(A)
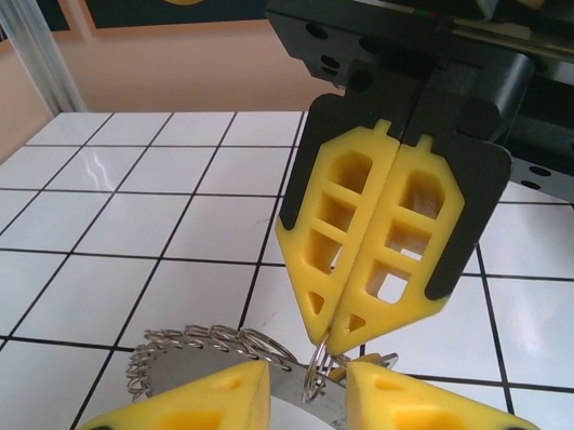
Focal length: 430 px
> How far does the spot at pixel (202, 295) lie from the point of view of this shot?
roughly 38.0 centimetres
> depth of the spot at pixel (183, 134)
roughly 60.3 centimetres
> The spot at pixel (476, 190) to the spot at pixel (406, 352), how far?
roughly 24.8 centimetres
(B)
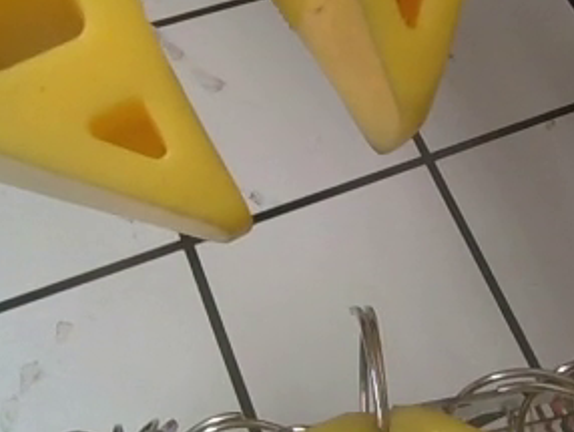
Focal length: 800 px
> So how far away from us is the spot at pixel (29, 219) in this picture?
roughly 30.3 centimetres
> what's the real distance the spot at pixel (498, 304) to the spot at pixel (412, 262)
roughly 3.6 centimetres
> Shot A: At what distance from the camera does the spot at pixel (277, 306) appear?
roughly 36.3 centimetres
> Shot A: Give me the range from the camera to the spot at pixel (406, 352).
roughly 31.5 centimetres
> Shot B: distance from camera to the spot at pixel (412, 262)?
roughly 29.8 centimetres
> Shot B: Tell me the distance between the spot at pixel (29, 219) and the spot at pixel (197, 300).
roughly 7.0 centimetres
